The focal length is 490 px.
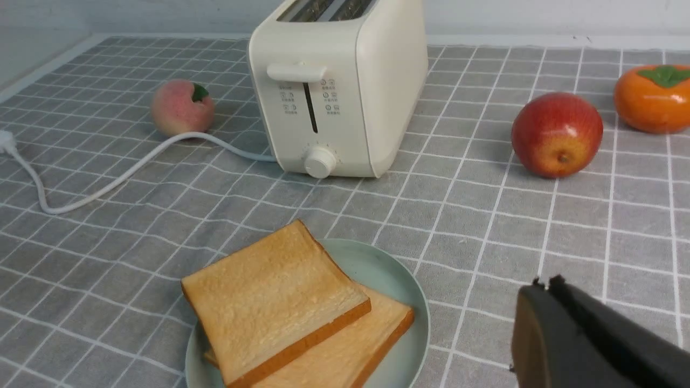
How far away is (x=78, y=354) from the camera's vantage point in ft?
1.38

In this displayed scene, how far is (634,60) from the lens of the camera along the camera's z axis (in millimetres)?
640

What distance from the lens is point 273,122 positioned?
493 millimetres

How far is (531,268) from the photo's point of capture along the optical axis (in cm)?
41.0

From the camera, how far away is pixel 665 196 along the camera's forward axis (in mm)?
446

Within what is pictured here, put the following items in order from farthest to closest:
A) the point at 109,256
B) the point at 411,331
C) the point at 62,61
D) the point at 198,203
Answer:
1. the point at 62,61
2. the point at 198,203
3. the point at 109,256
4. the point at 411,331

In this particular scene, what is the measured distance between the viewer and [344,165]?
501mm

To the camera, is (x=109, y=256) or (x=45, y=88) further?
(x=45, y=88)

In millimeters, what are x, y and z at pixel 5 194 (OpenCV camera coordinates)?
(-460, -12, 644)

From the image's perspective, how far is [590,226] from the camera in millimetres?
435

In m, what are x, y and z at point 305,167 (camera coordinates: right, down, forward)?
(-0.051, -0.036, 0.497)

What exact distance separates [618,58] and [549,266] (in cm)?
39.0

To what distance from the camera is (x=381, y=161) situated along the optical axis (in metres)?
0.49

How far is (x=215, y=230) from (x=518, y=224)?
0.30 m

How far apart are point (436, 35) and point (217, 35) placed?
0.44 m

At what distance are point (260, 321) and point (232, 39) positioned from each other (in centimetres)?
70.9

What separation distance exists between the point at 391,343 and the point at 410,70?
31.2cm

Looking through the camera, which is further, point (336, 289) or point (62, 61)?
point (62, 61)

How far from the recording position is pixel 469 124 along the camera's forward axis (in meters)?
0.59

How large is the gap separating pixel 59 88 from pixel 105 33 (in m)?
0.27

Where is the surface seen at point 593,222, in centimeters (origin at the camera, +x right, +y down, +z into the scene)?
(21.2, 1.7, 43.7)

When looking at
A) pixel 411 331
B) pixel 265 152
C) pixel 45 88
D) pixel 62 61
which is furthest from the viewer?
pixel 62 61

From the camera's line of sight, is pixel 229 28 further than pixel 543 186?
Yes
